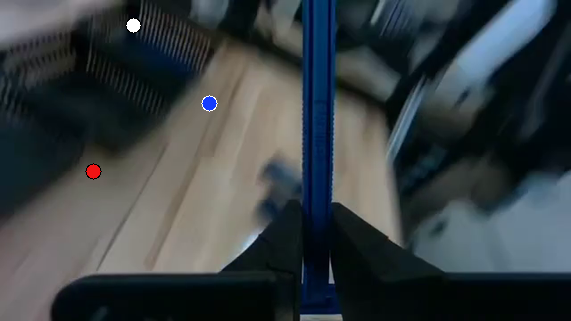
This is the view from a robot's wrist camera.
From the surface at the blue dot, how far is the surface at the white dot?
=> 16.9 cm.
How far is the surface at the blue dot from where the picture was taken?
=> 43.9 cm.
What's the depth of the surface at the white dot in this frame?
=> 44.0 cm.
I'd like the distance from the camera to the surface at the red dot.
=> 30.6 cm.
